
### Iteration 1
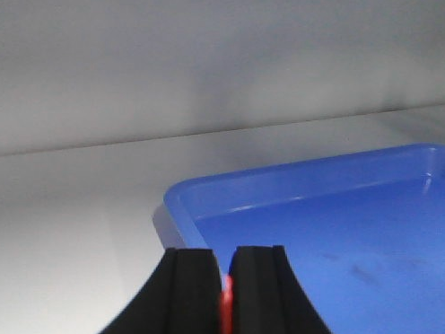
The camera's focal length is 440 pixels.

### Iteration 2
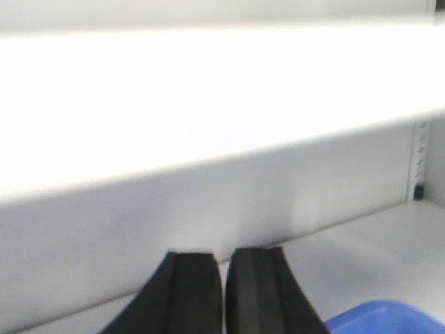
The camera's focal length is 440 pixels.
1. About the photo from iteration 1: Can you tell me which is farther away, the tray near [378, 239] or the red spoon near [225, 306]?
Between the tray near [378, 239] and the red spoon near [225, 306], the greater distance from the camera belongs to the tray.
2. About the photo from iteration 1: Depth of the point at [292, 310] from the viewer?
The depth of the point at [292, 310] is 9.0 cm.
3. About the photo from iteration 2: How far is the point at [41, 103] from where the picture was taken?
The point at [41, 103] appears at a camera distance of 11.2 cm.
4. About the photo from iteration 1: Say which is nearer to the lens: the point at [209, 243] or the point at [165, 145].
In the depth comparison of the point at [209, 243] and the point at [165, 145], the closer one is the point at [209, 243].
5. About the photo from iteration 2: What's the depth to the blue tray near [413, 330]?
The distance from the camera to the blue tray near [413, 330] is 39.0 cm.
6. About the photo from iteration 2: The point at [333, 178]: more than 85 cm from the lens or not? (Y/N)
N
